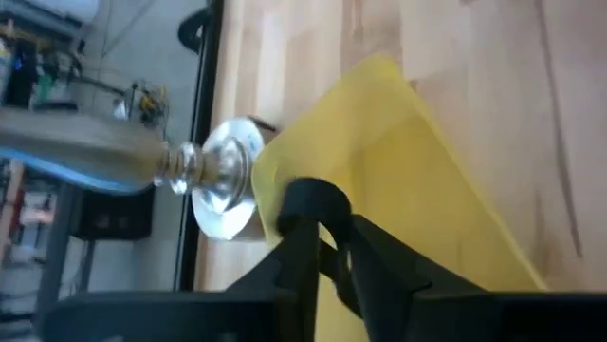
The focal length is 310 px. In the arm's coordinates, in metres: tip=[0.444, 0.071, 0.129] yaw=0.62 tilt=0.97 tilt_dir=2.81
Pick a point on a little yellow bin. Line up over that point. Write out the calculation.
Little yellow bin: at (365, 142)
Where the gripper would land: (334, 227)
Offset right in the image ≈ -0.036 m (measured in the arm's xy plane; from this camera angle, the point appears right of the landing spot)
Offset up in the image ≈ 0.084 m
Image right, in the arm's axes = (cos(yaw), sin(yaw)) = (cos(0.62), sin(0.62)) = (0.814, 0.581)
Image up, in the arm's axes = (-sin(yaw), cos(yaw)) = (-0.581, 0.814)
Move = offset right · image right + offset up · image up = -0.036 · (0.814, 0.581) + 0.084 · (-0.581, 0.814) = (-0.078, 0.047) m
Goal = tip + move = (0.444, 0.071) + (-0.078, 0.047) = (0.366, 0.118) m
Distance to move = √((-0.078)² + 0.047²) = 0.091 m
Lined up to begin with (within 0.02 m)? 0.091 ≥ 0.02, so no
